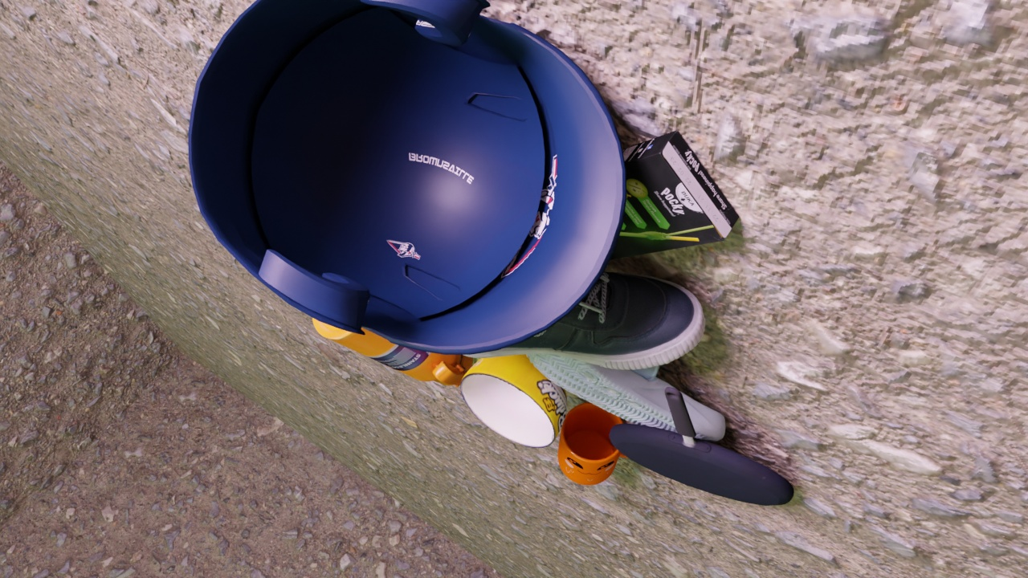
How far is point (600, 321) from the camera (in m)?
0.57
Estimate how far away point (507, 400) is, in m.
0.76
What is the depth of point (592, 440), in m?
0.89
